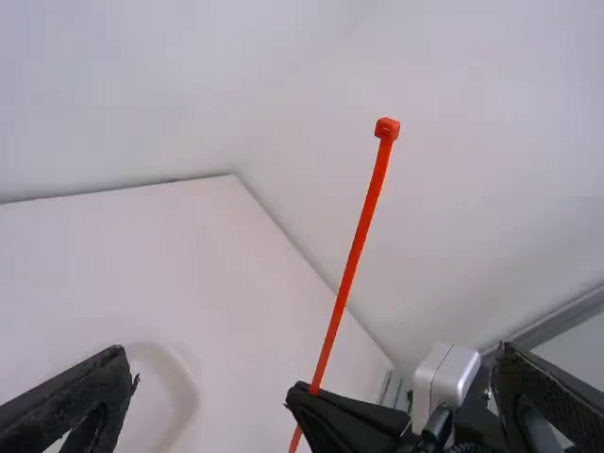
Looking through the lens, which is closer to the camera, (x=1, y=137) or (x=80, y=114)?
(x=1, y=137)

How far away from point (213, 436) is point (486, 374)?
43.4cm

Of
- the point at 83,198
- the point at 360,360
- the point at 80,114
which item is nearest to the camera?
the point at 80,114

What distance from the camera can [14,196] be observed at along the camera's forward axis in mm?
534

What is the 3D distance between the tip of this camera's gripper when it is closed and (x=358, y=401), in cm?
17.3

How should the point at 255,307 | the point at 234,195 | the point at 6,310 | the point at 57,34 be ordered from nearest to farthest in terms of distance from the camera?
1. the point at 57,34
2. the point at 6,310
3. the point at 255,307
4. the point at 234,195

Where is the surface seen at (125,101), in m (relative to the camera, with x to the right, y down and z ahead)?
(-0.273, -0.191, 0.543)

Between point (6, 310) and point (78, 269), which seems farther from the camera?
point (78, 269)

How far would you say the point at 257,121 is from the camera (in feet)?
2.937

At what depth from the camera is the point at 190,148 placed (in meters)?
0.776

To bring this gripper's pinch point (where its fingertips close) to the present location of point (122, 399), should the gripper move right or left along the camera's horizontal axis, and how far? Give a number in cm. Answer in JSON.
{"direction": "left", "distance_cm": 4.8}

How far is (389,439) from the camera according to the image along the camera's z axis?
0.221 m

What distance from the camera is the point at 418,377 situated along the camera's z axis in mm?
186

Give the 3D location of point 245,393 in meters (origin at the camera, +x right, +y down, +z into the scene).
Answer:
(-0.104, 0.263, 0.591)

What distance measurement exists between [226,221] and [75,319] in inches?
16.61

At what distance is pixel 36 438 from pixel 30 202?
0.607m

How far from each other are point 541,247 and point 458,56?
45.0 cm

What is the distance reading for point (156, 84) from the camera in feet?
1.839

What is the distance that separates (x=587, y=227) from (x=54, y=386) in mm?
923

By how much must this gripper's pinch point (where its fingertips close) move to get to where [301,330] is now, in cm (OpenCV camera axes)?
(-1.9, 18.3, 70.1)

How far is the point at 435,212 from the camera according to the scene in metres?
0.862

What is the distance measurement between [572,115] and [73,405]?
90.4 cm

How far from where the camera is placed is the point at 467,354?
20.2 cm

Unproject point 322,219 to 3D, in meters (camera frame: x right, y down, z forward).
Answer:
(0.032, -0.028, 0.977)

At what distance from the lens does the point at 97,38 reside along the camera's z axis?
43.2 cm

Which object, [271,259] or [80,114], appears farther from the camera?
[271,259]

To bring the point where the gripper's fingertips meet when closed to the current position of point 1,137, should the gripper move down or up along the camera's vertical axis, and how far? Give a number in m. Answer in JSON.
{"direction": "up", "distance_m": 0.148}
